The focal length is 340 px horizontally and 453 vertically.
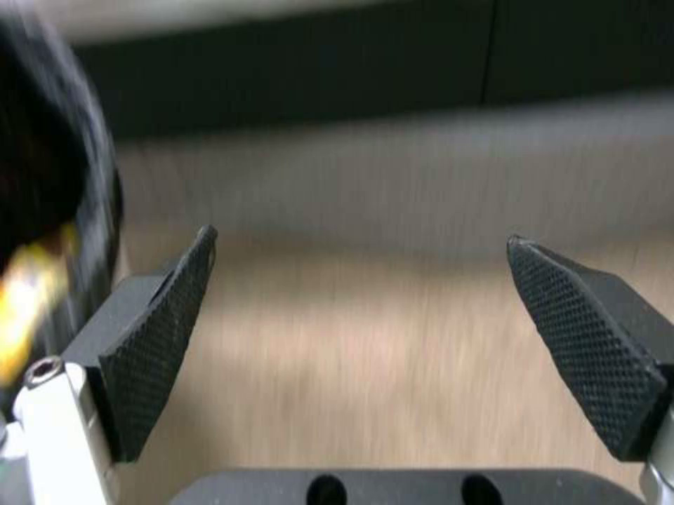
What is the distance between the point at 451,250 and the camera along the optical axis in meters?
0.50

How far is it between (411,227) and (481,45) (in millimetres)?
191

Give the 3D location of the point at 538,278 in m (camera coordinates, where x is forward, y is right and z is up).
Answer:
(0.105, 0.063, -0.005)

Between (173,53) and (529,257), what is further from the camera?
(173,53)

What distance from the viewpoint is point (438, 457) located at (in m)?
0.35

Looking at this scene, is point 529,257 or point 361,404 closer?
point 529,257

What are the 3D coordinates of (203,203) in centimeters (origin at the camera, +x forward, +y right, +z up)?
(55.4, -21.5, 6.6)

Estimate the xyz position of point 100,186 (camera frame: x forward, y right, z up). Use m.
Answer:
(0.230, -0.159, 0.036)

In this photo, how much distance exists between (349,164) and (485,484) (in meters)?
0.42

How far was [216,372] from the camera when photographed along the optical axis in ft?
1.48

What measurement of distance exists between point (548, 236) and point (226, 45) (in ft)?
1.57

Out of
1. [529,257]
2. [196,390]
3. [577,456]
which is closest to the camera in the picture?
[529,257]

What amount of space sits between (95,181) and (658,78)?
0.60 meters

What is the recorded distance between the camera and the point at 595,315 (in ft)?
0.27

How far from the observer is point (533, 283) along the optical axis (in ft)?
0.36

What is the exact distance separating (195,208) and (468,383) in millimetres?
451

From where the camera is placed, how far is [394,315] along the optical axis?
18.75 inches

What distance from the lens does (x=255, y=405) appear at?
0.41m

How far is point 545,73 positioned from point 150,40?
18.39 inches

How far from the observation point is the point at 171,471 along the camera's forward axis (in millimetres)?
374

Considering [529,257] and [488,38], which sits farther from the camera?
[488,38]

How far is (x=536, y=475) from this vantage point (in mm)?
50

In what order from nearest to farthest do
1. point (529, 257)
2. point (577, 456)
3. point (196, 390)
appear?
point (529, 257) → point (577, 456) → point (196, 390)
